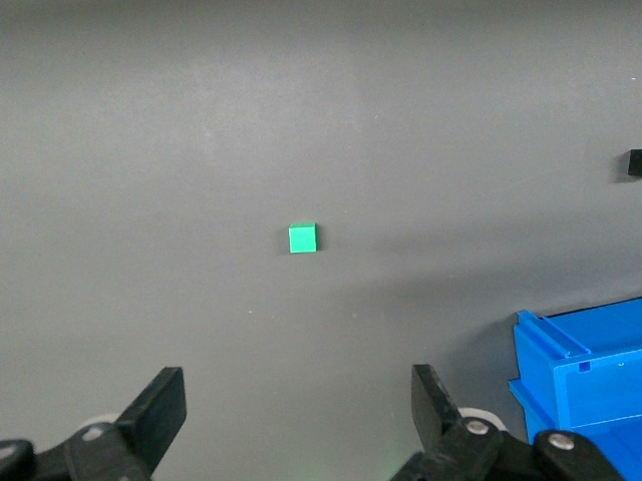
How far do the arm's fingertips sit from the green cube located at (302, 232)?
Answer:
38.1 cm
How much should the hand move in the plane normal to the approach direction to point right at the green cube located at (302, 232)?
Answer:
left 2.0 cm; up 4.6 cm
